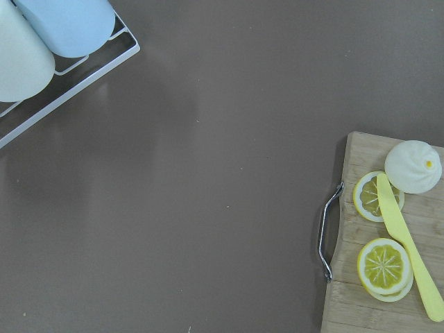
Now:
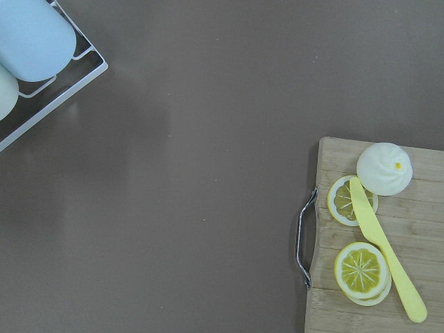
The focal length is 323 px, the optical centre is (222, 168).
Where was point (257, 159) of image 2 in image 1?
[283, 150]
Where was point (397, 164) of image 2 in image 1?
[428, 162]
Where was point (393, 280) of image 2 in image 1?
[414, 278]
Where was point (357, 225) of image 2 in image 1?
[382, 222]
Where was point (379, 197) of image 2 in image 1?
[405, 195]
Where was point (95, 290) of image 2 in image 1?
[117, 270]
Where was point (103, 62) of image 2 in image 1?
[136, 44]
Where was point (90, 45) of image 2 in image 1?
[124, 26]
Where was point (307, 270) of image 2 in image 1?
[328, 263]
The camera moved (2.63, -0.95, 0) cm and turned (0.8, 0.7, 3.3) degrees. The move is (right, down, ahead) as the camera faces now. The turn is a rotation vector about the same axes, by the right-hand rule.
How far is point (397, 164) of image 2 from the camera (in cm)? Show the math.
Match in image 1: (428, 162)
Lens distortion: small
Corrected for the turn = (428, 162) rotated by (-0.8, -0.7, -3.3) degrees = (422, 155)
Shift in x = 422 - 397 = 25 px
Pixels from centre = 422 - 222 = 200 px
Depth = (focal length * move right - pixels from centre * move ahead) / shift = (323 * 2.63 - 200 * 0) / 25 = (849.49 - 0) / 25 = 849.49 / 25 = 34.0 cm
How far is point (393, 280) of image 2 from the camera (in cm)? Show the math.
Match in image 1: (414, 278)
Lens distortion: small
Corrected for the turn = (414, 278) rotated by (-0.8, -0.7, -3.3) degrees = (416, 271)
Shift in x = 416 - 393 = 23 px
Pixels from centre = 416 - 222 = 194 px
Depth = (focal length * move right - pixels from centre * move ahead) / shift = (323 * 2.63 - 194 * 0) / 23 = (849.49 - 0) / 23 = 849.49 / 23 = 36.9 cm
